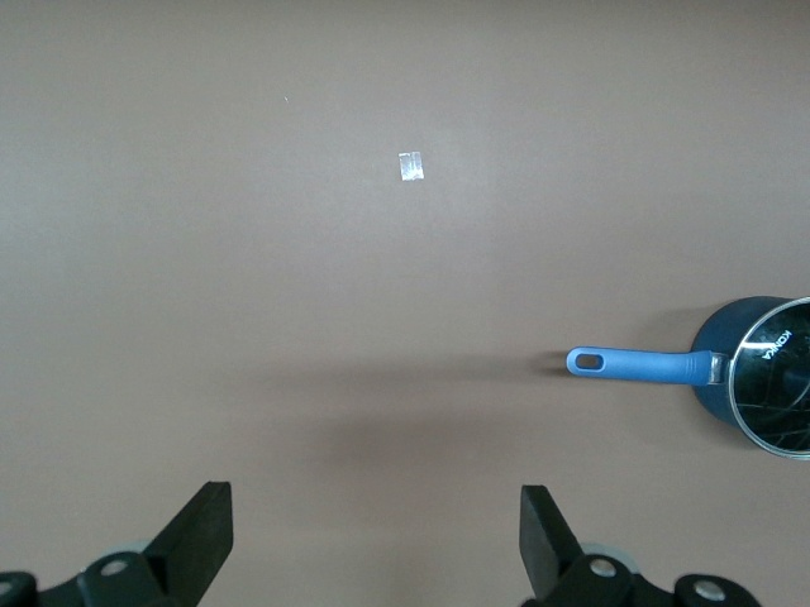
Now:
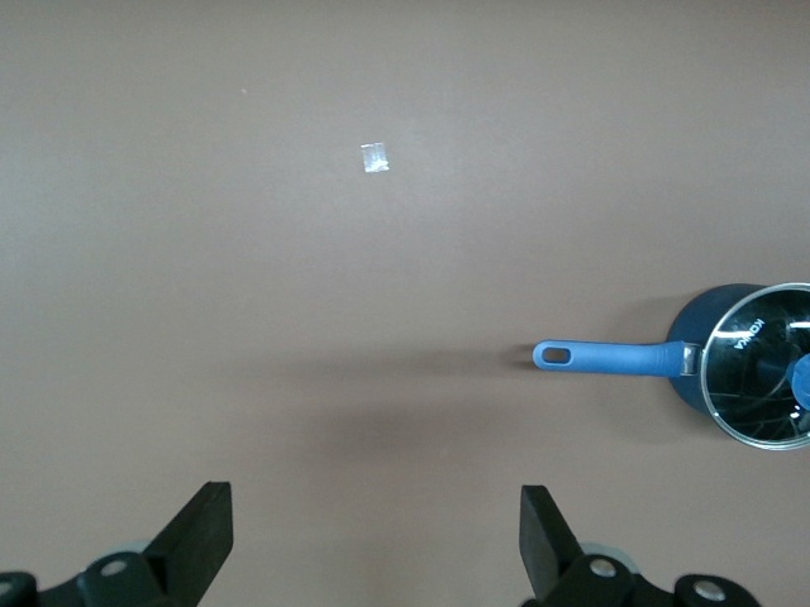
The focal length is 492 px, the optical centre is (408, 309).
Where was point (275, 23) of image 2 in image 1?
[318, 34]
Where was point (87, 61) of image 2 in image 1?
[135, 67]
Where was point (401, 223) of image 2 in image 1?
[435, 230]
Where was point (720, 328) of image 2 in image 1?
[748, 338]
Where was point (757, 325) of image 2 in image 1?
[785, 336]
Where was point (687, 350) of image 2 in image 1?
[714, 360]
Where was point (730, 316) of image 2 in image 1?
[758, 327]
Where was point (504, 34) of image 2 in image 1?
[540, 50]
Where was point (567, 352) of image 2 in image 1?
[600, 358]
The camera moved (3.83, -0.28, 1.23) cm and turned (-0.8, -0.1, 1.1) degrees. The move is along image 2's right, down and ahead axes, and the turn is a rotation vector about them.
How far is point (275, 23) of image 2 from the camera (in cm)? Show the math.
Match in image 1: (318, 34)
Lens distortion: small
Corrected for the turn = (318, 34) rotated by (0.8, 0.1, -1.1) degrees = (313, 27)
Shift in x = 313 − 275 = 38 px
Pixels from centre = 313 − 408 = -95 px
Depth = (focal length × move right − pixels from centre × move ahead) ÷ shift = (492 × 3.83 − (-95) × 1.23) ÷ 38 = (1884.36 − (-116.85)) ÷ 38 = 2001.21 ÷ 38 = 52.7 cm
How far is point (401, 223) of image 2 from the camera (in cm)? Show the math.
Match in image 1: (435, 230)
Lens distortion: small
Corrected for the turn = (435, 230) rotated by (0.8, 0.1, -1.1) degrees = (434, 222)
Shift in x = 434 − 401 = 33 px
Pixels from centre = 434 − 408 = 26 px
Depth = (focal length × move right − pixels from centre × move ahead) ÷ shift = (492 × 3.83 − 26 × 1.23) ÷ 33 = (1884.36 − 31.98) ÷ 33 = 1852.38 ÷ 33 = 56.1 cm
